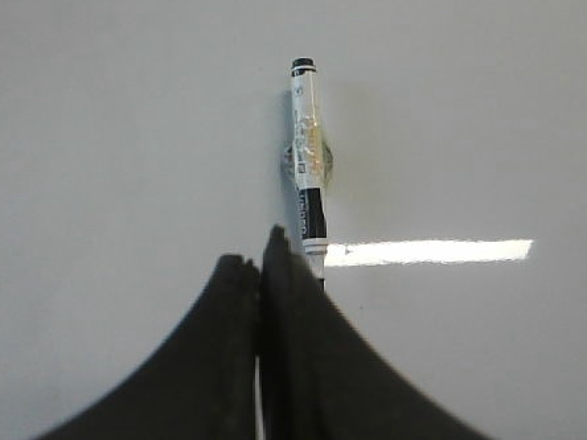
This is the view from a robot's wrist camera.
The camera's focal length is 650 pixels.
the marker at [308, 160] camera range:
0.369 m
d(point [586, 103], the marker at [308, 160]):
0.177 m
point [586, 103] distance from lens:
0.402 m
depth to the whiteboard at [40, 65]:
0.398 m
